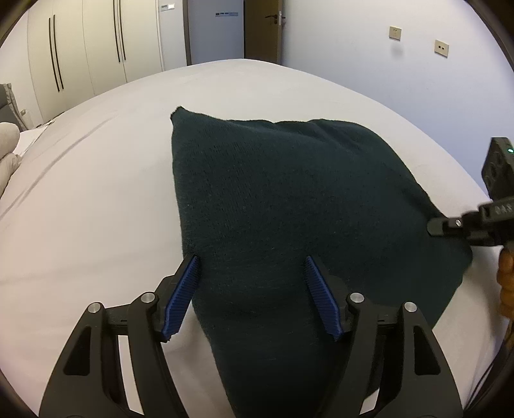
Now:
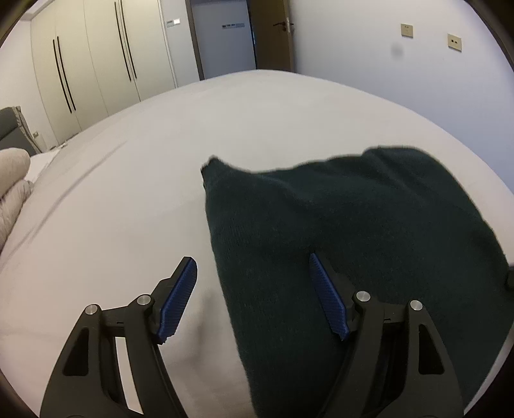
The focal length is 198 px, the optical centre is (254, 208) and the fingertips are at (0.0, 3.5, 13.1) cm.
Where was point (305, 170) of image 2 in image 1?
[255, 125]
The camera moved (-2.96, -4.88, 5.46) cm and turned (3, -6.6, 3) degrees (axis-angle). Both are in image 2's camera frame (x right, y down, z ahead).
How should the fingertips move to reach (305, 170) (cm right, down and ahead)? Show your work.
In image 1: (255, 125)
Lens distortion: small
Without the rotation = (255, 125) rotated by (-3, 6.6, -3) degrees = (274, 136)
Shift in y = 136 − 170 = -34 px
Pixels from centre = 136 − 208 = -72 px
Depth = (focal length × move down − pixels from centre × move ahead) / shift = (198 × (-4.88) − (-72) × 5.46) / (-34) = (-966.24 − (-393.12)) / (-34) = -573.12 / (-34) = 16.9 cm
Right of the camera ≈ 4.5 cm
Down from the camera ≈ -3.3 cm
From the fingertips = (right, down, depth) − fingertips = (4.5, -3.3, 16.9) − (0.0, 3.5, 13.1) = (4.5, -6.8, 3.8) cm
Between the fingers? no
